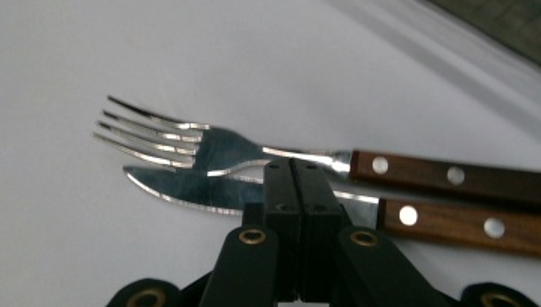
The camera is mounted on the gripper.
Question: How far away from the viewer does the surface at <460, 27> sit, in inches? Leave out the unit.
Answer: 6.4

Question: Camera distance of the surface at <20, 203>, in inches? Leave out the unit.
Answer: 5.5

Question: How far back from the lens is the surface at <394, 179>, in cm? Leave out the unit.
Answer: 12.5

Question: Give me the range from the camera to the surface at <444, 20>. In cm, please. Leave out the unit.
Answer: 16.4

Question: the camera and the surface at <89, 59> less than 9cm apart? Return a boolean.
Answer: False

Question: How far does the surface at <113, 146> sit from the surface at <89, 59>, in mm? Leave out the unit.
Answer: 59

